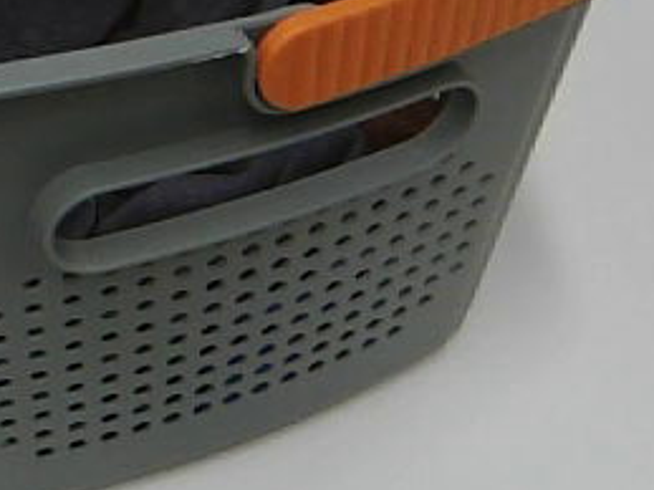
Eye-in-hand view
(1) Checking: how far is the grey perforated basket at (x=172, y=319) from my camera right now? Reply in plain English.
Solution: The grey perforated basket at (x=172, y=319) sits about 13.7 in away.
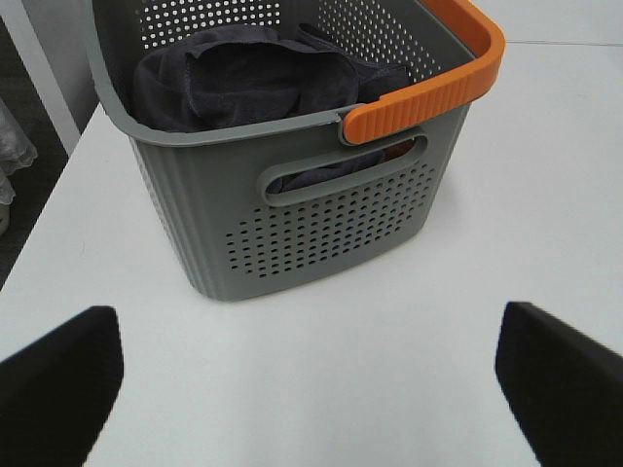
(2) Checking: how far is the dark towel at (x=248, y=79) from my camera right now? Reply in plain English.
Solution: The dark towel at (x=248, y=79) sits about 17.4 in away.
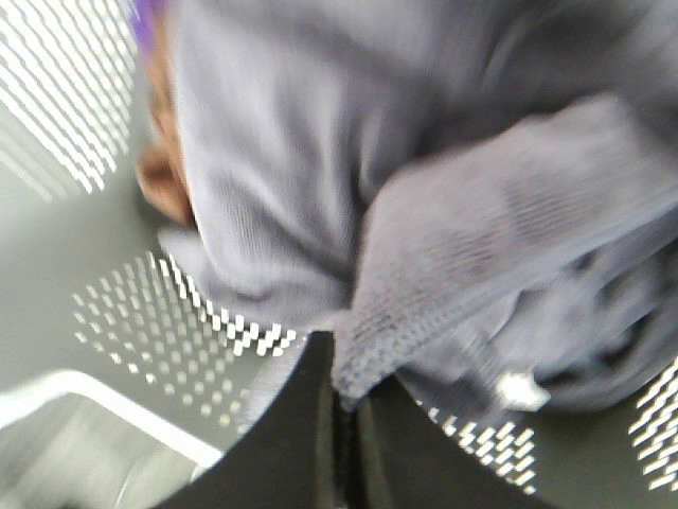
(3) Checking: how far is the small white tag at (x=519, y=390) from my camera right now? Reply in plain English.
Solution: The small white tag at (x=519, y=390) sits about 11.5 in away.
